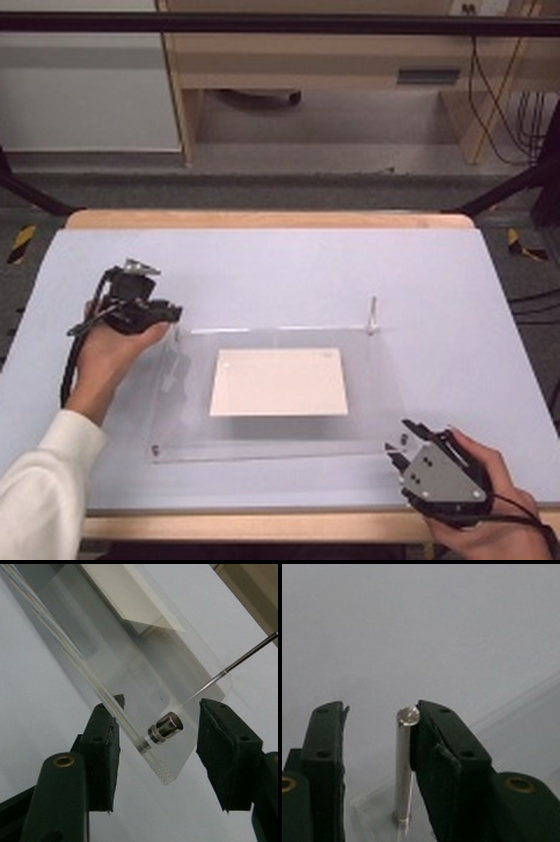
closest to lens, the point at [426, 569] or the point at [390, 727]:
The point at [390, 727].
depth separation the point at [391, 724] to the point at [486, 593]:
0.053 m.
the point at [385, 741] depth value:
0.157 m.
